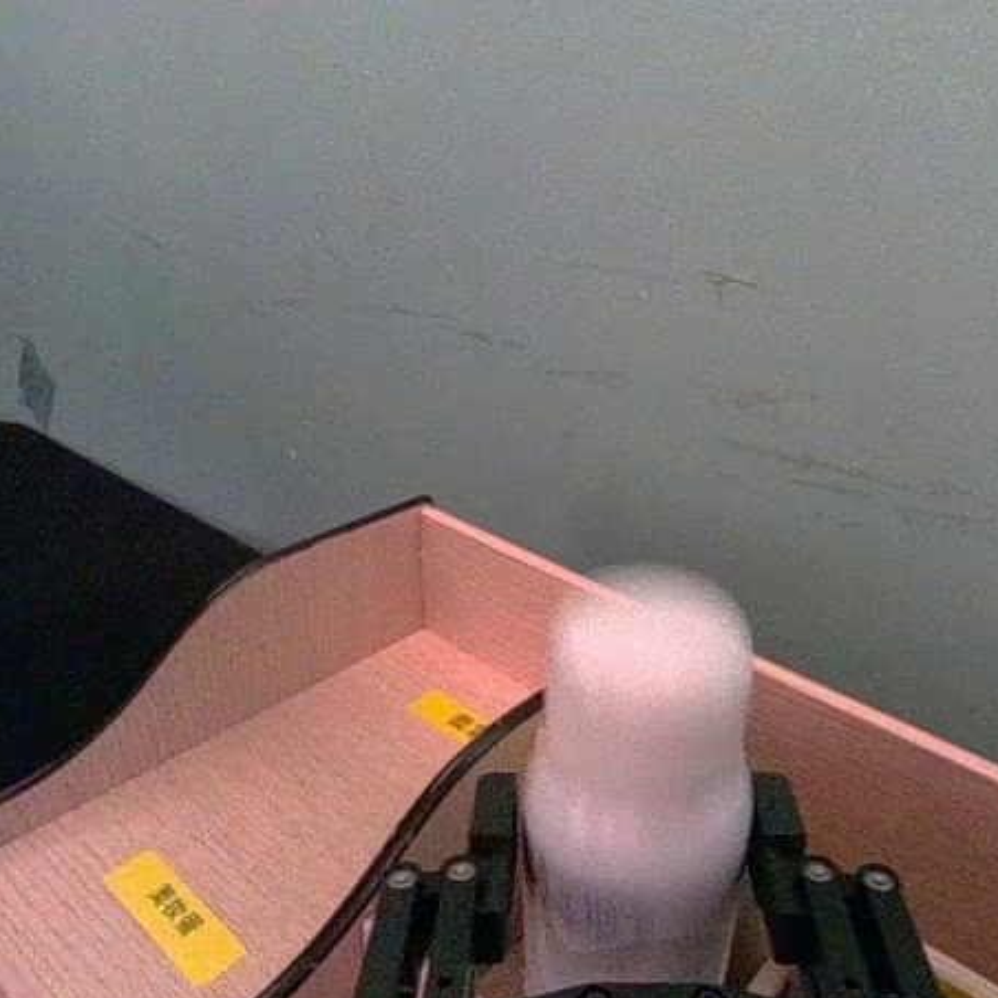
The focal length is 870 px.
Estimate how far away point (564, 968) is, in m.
0.15
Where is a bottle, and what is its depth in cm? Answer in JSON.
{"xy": [639, 773], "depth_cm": 13.2}
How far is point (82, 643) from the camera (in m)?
0.47
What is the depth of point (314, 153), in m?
0.41
